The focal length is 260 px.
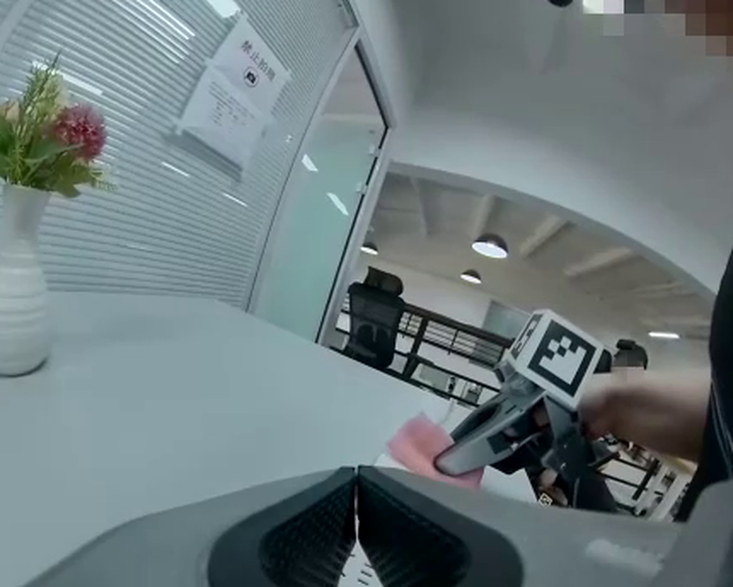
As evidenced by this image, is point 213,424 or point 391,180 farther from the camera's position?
point 391,180

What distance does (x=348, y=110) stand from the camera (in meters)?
1.646

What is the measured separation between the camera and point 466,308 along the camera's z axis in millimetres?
3768

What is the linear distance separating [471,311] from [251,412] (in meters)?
3.863

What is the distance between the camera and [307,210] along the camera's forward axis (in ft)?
5.174

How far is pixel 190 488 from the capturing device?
0.142 m

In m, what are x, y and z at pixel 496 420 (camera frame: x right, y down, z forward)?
(0.128, 0.119, 0.213)

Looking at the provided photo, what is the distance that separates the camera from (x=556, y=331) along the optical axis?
0.651 ft

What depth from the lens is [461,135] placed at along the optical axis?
217.2 centimetres

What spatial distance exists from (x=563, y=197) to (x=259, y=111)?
7.316 feet

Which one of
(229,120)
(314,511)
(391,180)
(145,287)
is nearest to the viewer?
(314,511)

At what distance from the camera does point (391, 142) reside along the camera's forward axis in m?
2.242

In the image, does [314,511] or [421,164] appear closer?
[314,511]

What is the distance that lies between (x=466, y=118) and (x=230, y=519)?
2912 mm

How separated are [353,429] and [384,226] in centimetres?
418.7

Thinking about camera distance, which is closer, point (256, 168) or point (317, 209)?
point (256, 168)

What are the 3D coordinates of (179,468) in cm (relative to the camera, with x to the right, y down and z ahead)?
(-16.2, 14.3, 15.8)

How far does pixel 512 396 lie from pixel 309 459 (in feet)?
0.740

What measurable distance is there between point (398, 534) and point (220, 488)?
0.180 meters

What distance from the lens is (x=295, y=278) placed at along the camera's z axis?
5.478ft

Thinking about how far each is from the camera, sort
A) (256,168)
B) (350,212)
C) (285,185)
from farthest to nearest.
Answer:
1. (350,212)
2. (285,185)
3. (256,168)

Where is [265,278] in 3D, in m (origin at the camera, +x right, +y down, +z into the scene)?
(-0.502, -0.081, 1.241)

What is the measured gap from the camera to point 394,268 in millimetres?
4146
